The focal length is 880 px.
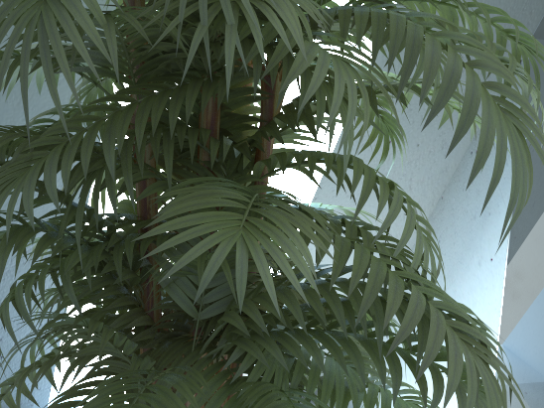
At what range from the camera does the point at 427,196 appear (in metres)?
2.77

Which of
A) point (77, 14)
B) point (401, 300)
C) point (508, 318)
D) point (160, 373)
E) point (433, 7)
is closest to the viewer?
point (77, 14)

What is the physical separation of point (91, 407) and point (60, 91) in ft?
4.34

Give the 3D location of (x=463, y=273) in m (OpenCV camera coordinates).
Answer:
(0.58, 0.21, 2.66)

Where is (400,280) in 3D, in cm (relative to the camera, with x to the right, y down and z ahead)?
(14, 8, 94)

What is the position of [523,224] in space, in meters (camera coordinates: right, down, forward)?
(0.69, 0.06, 2.41)

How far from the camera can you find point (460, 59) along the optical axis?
847 mm

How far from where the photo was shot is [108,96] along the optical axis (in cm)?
106

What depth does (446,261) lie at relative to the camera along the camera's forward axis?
9.02 ft

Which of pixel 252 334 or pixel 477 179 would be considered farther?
pixel 477 179

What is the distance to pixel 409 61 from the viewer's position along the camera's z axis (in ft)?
2.85

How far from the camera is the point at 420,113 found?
98.5 inches

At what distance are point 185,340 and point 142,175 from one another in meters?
0.27

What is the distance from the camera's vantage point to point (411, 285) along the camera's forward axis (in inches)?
37.2

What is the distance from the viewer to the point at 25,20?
0.80 metres

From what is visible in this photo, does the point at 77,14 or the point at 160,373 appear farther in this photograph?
the point at 160,373

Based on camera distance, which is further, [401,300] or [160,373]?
[160,373]

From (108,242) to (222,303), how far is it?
16 centimetres

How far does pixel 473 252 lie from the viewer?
262cm

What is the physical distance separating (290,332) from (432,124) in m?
1.62

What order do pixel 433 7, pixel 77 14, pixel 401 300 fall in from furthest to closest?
pixel 433 7, pixel 401 300, pixel 77 14

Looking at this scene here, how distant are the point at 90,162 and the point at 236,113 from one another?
0.21m

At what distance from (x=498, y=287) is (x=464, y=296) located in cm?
17
